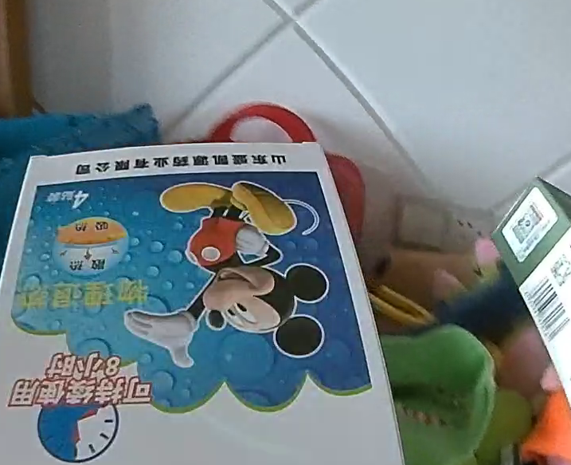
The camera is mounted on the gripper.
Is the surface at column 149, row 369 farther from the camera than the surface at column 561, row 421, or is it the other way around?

The surface at column 561, row 421 sits farther back.

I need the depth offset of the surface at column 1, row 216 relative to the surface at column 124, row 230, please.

It's 164 mm deeper.

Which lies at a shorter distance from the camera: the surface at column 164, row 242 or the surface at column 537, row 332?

The surface at column 164, row 242 is in front.

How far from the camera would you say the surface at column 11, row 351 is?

Around 102 mm.

